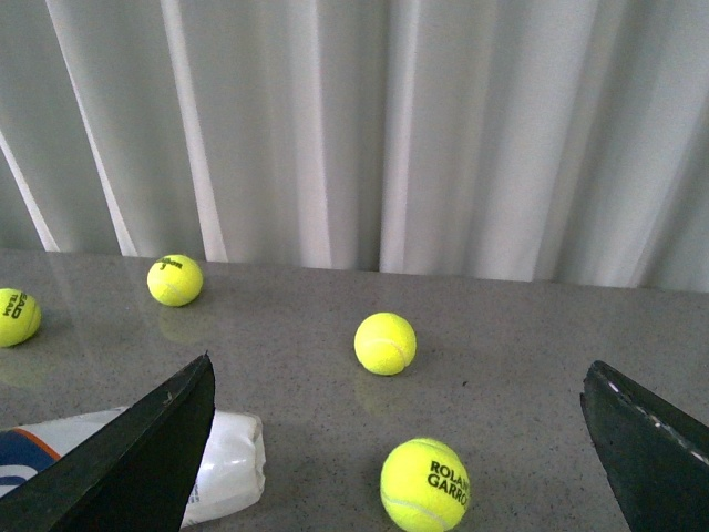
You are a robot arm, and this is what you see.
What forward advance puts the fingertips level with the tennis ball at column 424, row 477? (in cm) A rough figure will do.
12 centimetres.
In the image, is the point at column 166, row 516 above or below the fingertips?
Below.
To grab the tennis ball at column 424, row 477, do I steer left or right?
Right.
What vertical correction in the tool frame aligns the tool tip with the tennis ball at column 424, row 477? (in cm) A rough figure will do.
Down 21 centimetres.
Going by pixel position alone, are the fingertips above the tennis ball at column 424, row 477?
Yes.
